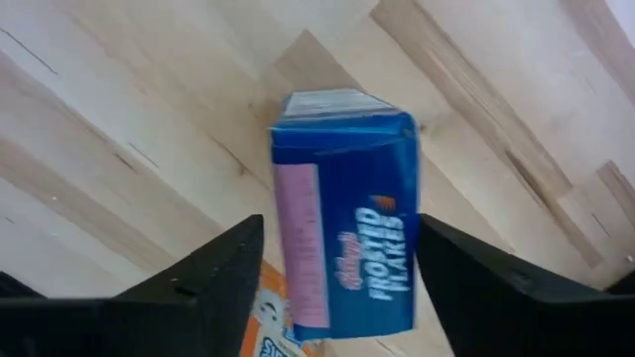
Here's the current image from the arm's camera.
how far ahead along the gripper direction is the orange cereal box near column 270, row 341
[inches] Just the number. 1.7
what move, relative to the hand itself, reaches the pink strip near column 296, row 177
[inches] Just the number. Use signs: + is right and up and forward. -0.6, +0.9, -0.4
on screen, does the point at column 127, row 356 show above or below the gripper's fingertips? below
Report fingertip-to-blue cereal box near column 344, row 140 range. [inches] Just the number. 1.4
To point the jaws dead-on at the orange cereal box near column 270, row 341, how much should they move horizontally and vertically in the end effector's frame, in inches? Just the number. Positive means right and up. -1.4, -3.8
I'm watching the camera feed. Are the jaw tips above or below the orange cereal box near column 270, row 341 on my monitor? above
